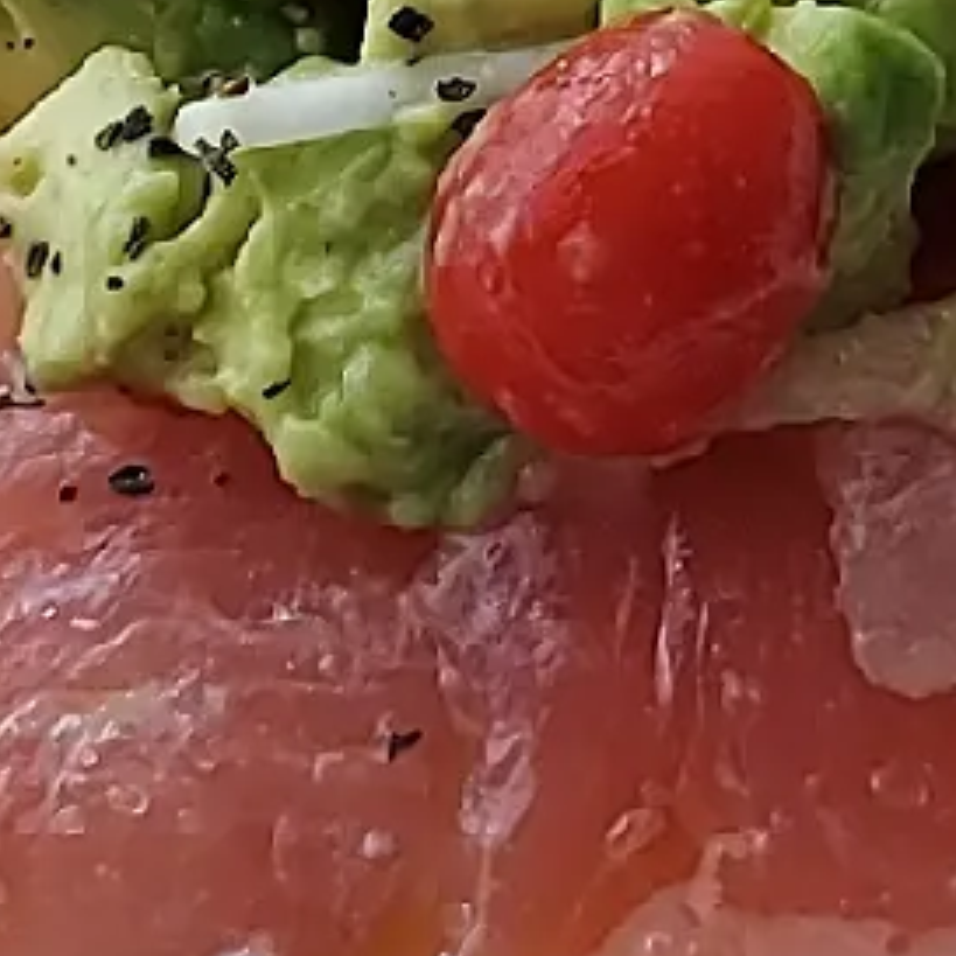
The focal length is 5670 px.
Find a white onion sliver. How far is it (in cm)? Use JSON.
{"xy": [358, 99], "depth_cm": 36.7}
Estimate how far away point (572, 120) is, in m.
0.35
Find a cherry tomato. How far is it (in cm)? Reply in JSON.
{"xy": [632, 236], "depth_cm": 34.9}
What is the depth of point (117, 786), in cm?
35.5
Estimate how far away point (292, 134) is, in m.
0.37
